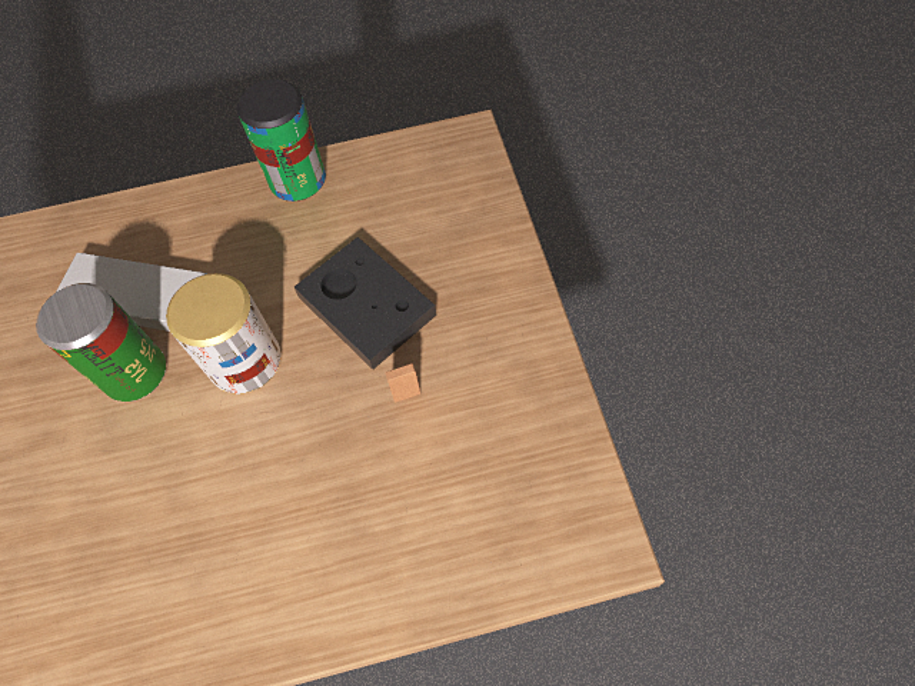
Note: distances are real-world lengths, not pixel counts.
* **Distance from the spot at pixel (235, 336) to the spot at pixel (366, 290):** 15.5 centimetres
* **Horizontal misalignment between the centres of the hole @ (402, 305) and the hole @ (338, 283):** 7.1 centimetres
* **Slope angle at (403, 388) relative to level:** 90°
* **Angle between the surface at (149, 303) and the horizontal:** 0°
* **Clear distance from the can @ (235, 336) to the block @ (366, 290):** 4.8 centimetres
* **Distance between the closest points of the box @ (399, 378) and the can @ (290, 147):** 26.2 centimetres
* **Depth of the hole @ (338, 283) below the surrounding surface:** 1.2 centimetres
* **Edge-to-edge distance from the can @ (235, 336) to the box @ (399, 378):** 11.8 centimetres
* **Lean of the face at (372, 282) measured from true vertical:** 90°
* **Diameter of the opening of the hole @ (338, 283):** 3.7 centimetres
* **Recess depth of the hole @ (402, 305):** 0.6 centimetres
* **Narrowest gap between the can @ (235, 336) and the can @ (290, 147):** 16.2 centimetres
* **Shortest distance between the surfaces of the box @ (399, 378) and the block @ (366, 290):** 3.3 centimetres
